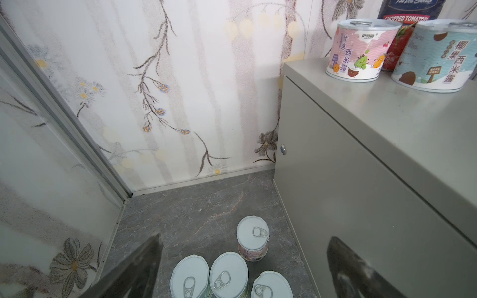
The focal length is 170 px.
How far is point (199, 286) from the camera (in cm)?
31.0
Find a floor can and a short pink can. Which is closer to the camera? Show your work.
Floor can: at (189, 284), depth ≈ 31.3 cm
Short pink can: at (252, 228), depth ≈ 38.7 cm
Compare the depths: 31.3 < 38.7
Answer: floor can
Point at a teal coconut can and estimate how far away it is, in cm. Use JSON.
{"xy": [438, 60], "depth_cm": 19.3}
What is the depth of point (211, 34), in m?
0.373
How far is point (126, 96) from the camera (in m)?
0.403
